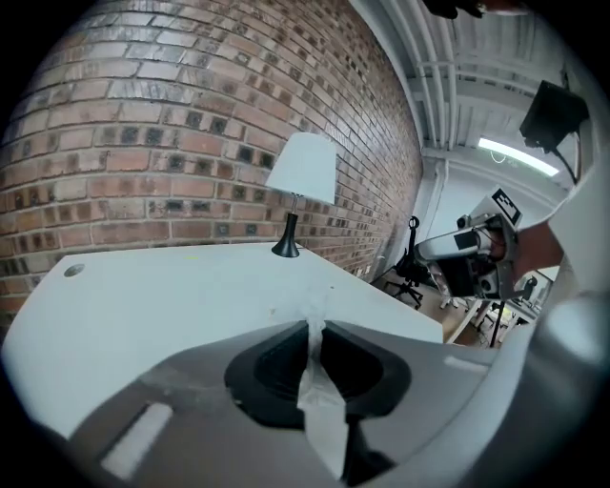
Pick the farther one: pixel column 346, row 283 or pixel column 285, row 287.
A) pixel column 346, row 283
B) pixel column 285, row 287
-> A)
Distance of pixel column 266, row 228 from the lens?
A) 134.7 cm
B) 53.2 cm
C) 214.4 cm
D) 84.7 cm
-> B)
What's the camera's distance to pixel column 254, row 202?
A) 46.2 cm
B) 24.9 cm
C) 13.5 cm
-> A)
